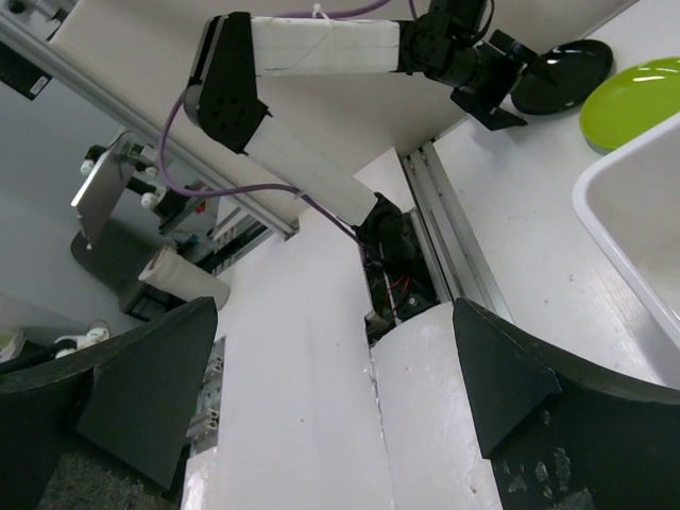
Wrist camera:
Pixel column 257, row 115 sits forty-four centimetres from the camera.
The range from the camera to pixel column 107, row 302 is two hundred fifty-nine centimetres.
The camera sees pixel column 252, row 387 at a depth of seventy-nine centimetres.
